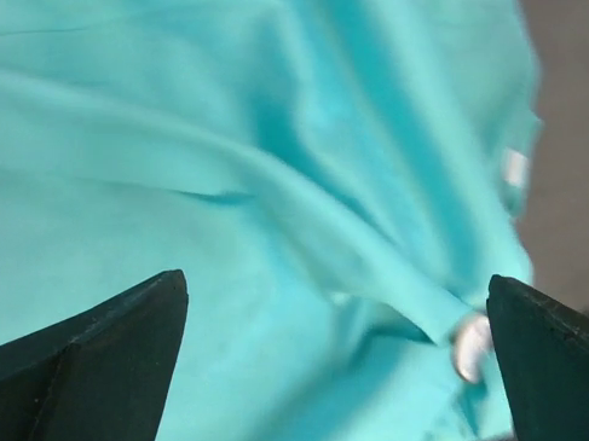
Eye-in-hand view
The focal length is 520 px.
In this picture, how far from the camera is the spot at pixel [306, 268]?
about 306 millimeters
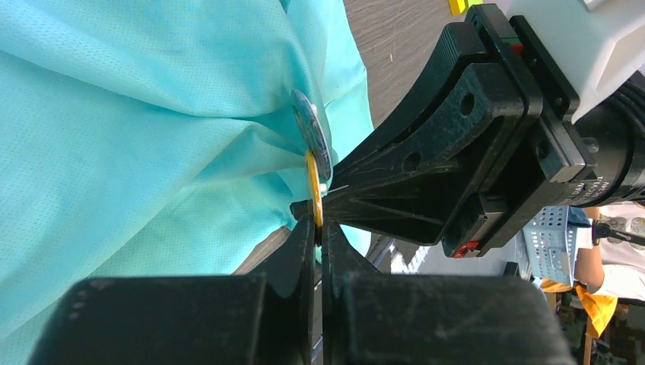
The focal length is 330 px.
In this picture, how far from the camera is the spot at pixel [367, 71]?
about 324 millimeters
